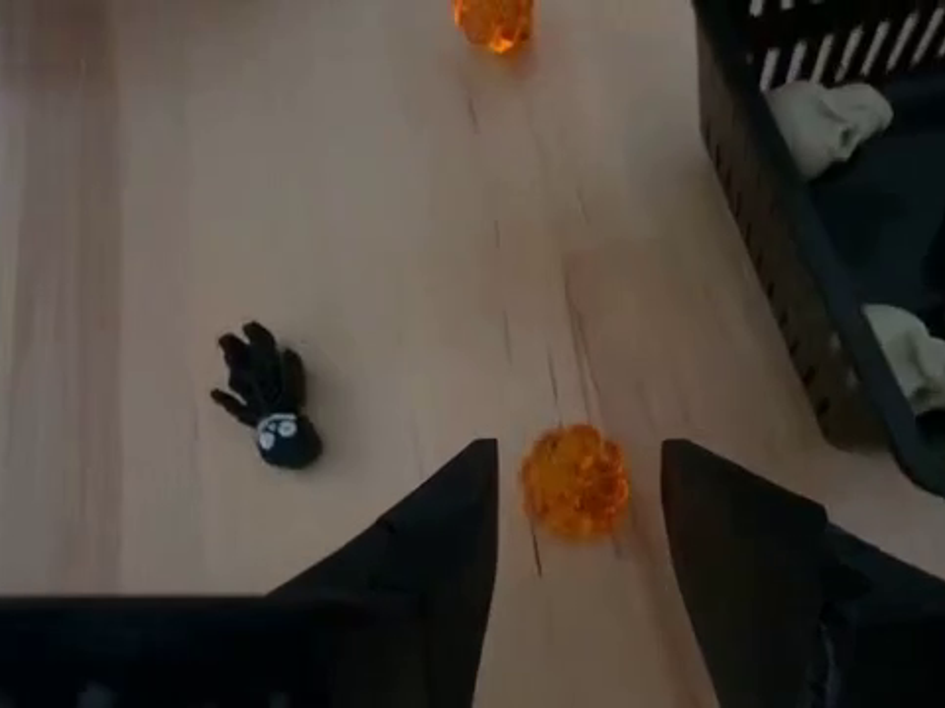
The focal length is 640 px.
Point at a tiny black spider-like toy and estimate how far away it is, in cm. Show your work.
Pixel: (264, 366)
Edge pixels: (221, 336), (320, 454)
Size in pixels = √((320 - 221)² + (454 - 336)²) = 154 px
Actual size ≈ 3.6 cm
Depth = focal length · actual size / size in pixels = 640 · 3.6 / 154 = 15.0 cm
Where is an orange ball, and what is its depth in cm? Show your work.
Pixel: (575, 478)
Edge pixels: (569, 428), (581, 539)
Size in pixels = √((581 - 569)² + (539 - 428)²) = 112 px
Actual size ≈ 2.3 cm
Depth = focal length · actual size / size in pixels = 640 · 2.3 / 112 = 13.1 cm
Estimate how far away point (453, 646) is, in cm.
6.8
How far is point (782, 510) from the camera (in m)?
0.077
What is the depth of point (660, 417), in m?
0.144
